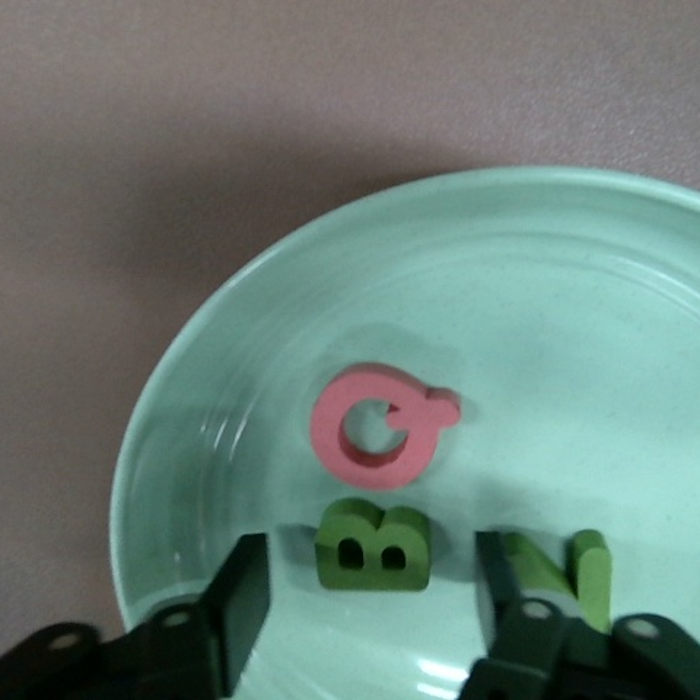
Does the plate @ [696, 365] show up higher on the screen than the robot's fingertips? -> yes
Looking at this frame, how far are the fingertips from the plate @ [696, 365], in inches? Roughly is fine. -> 4 inches
